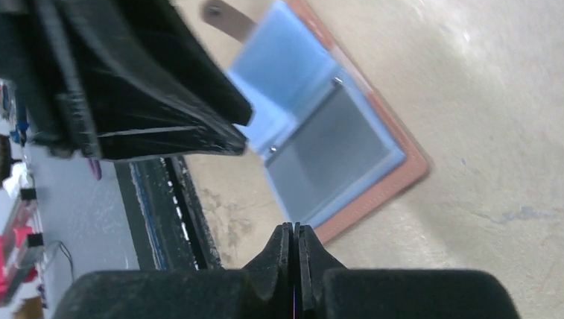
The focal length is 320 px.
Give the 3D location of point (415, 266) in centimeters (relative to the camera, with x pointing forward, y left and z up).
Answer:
(18.1, -7.7, -6.1)

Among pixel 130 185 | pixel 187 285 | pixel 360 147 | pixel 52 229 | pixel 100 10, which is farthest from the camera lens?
pixel 52 229

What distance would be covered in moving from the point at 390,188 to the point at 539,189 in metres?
0.073

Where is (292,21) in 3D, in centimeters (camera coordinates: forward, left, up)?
(21.9, -0.7, 9.3)

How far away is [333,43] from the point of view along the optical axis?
0.714ft

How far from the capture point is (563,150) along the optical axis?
136 mm

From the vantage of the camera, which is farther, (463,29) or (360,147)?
(360,147)

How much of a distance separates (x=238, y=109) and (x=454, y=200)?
13.3cm

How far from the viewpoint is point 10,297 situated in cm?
87.2

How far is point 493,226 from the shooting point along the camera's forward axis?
0.506ft

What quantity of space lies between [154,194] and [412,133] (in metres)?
0.305

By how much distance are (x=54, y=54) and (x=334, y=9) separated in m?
0.164

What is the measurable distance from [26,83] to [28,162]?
80.3 cm

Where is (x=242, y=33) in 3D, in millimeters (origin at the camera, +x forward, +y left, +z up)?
(268, 32, 103)

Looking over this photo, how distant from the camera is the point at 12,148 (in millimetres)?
1994

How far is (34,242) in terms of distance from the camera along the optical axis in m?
0.694

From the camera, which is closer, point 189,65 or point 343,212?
point 189,65

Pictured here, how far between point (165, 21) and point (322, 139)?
0.114 meters

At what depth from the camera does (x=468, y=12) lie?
0.161 m

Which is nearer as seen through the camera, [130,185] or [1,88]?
[130,185]

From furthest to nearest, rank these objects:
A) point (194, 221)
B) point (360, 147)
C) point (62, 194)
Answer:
point (62, 194) → point (194, 221) → point (360, 147)

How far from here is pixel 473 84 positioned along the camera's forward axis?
0.160 meters

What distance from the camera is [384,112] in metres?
0.192
